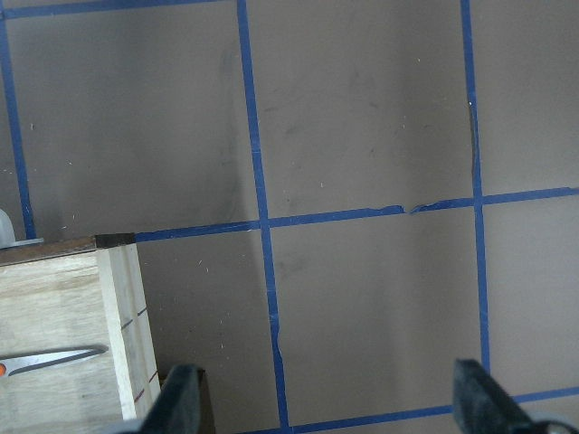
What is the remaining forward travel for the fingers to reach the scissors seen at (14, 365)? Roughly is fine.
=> Roughly 16 centimetres.
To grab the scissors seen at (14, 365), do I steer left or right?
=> Left.
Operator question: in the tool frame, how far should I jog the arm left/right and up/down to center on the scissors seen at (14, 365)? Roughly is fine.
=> Left 23 centimetres, down 8 centimetres.
